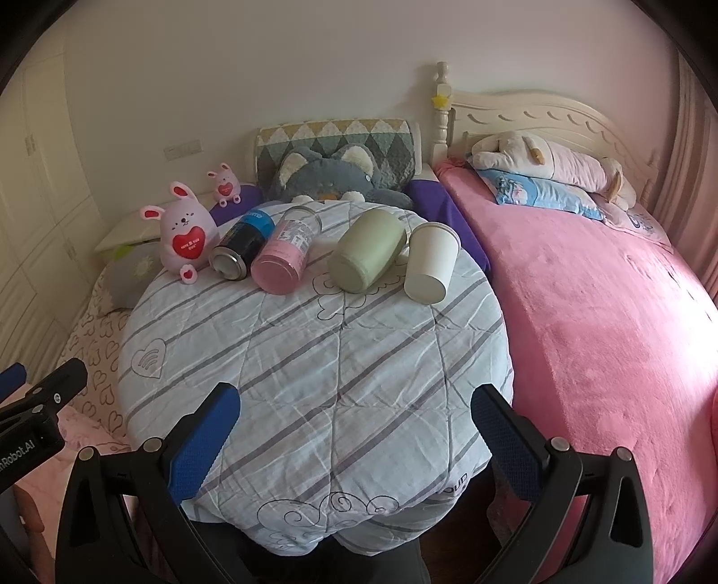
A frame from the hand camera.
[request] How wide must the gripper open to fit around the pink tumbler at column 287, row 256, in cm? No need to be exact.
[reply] 6 cm
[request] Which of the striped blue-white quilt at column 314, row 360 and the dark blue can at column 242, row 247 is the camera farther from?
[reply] The dark blue can
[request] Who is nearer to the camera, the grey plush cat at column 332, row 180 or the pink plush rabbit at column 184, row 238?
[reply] The pink plush rabbit
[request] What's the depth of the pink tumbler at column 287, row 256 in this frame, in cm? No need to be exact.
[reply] 33 cm
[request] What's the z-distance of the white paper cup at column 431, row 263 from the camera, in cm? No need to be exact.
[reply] 32 cm
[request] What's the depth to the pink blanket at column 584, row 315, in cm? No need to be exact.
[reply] 50 cm
